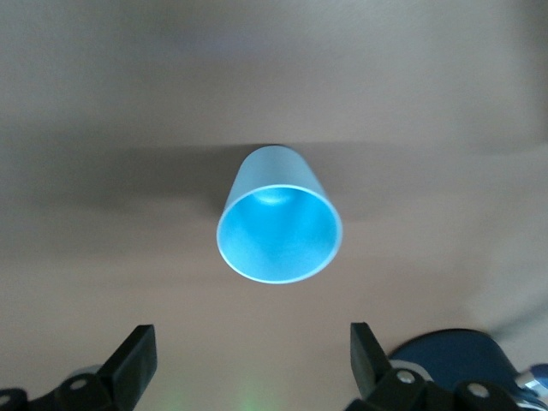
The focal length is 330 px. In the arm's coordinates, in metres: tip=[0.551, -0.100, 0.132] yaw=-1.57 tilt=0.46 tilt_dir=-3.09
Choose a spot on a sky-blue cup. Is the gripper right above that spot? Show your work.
Sky-blue cup: pixel (280, 226)
Where the gripper would land: (257, 192)
Error right in the image ~ 0.018 m
Error up in the image ~ -0.015 m
Image right, in the arm's axes = (cos(yaw), sin(yaw)) = (cos(-1.57), sin(-1.57)) = (0.001, -1.000)
Image up, in the arm's axes = (-sin(yaw), cos(yaw)) = (1.000, 0.001)
Move = error right * image right + error up * image up = 0.018 * (0.001, -1.000) + (-0.015) * (1.000, 0.001) = (-0.015, -0.018) m
Target = tip + move = (0.551, -0.100) + (-0.015, -0.018) = (0.536, -0.118) m
Distance to move = sqrt((-0.015)**2 + (-0.018)**2) = 0.023 m
Lined up (within 0.02 m)? 0.023 >= 0.02, so no
